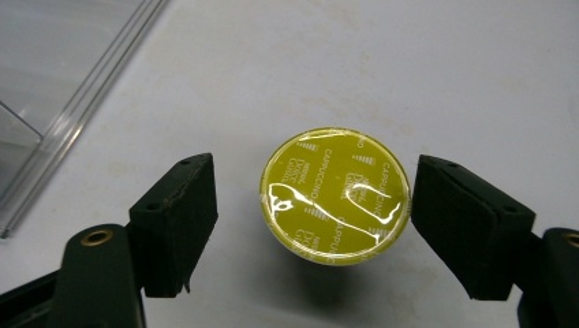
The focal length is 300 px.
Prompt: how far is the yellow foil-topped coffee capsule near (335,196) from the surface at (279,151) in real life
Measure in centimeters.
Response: approximately 2.6 centimeters

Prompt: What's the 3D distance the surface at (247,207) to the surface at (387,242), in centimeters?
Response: approximately 6.8 centimeters

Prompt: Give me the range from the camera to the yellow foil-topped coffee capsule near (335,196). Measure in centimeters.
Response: approximately 10.1 centimeters

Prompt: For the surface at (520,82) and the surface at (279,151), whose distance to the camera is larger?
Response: the surface at (520,82)

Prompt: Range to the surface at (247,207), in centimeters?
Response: approximately 13.9 centimeters

